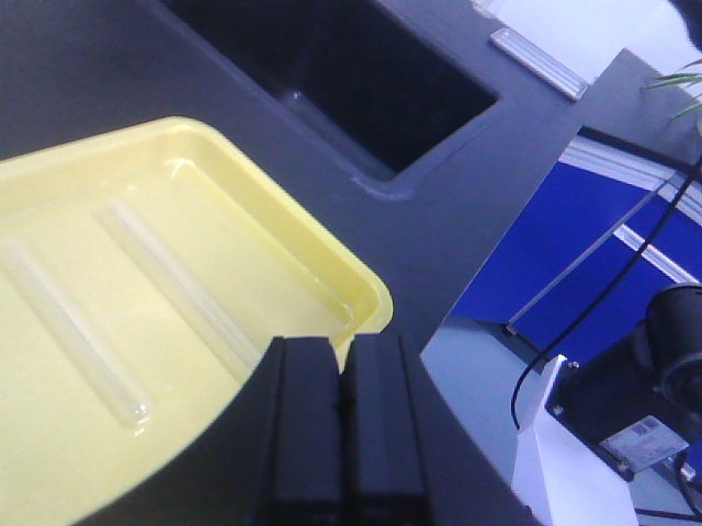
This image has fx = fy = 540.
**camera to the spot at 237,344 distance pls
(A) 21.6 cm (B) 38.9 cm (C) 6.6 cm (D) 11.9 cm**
B

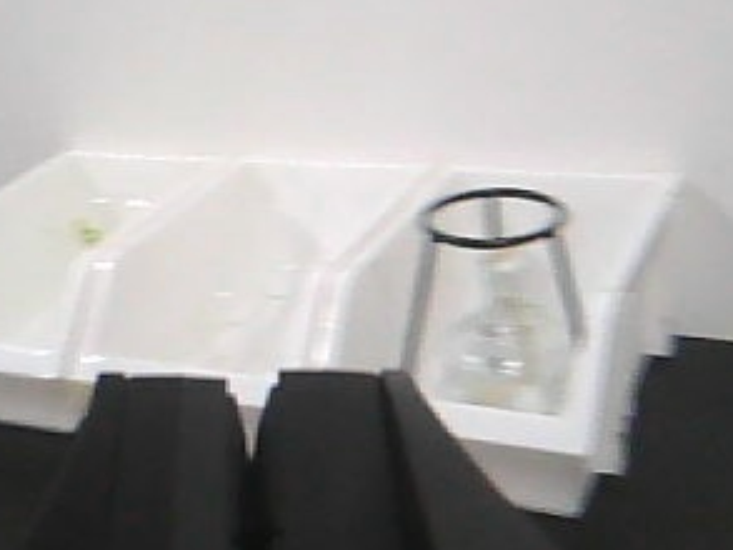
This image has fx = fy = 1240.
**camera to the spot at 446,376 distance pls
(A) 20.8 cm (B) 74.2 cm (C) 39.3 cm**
B

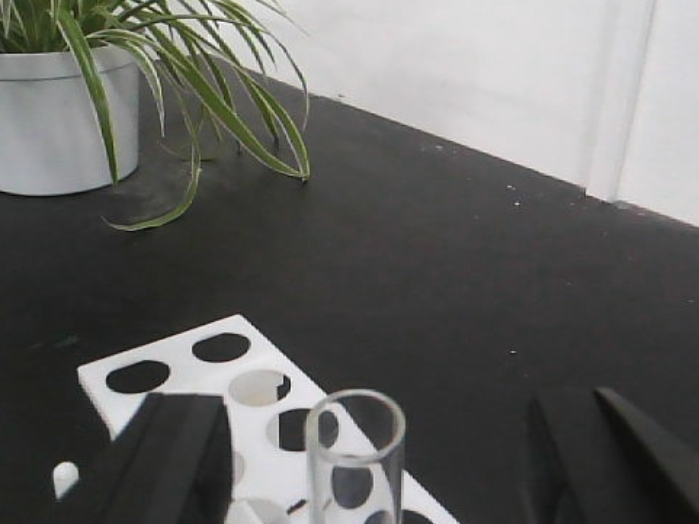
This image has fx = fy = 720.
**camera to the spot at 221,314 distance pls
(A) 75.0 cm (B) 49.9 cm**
B

